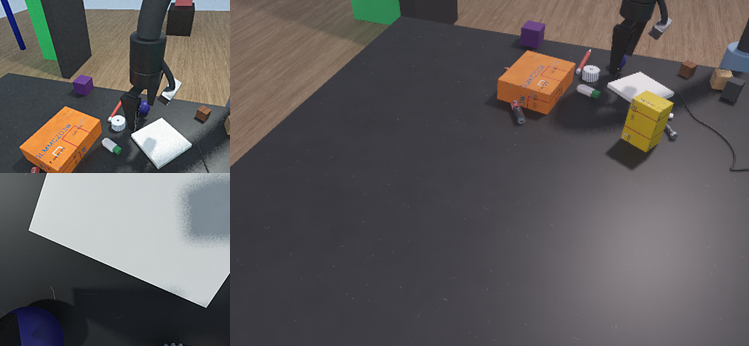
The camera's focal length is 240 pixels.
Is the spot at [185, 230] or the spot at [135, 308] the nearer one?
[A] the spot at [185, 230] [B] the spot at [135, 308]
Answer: [A]
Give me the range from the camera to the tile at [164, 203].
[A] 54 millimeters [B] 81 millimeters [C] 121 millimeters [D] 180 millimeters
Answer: [C]
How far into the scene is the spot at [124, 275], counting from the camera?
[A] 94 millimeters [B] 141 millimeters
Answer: [B]
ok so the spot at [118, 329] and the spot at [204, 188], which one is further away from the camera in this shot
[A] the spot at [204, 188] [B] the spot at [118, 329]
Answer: [B]
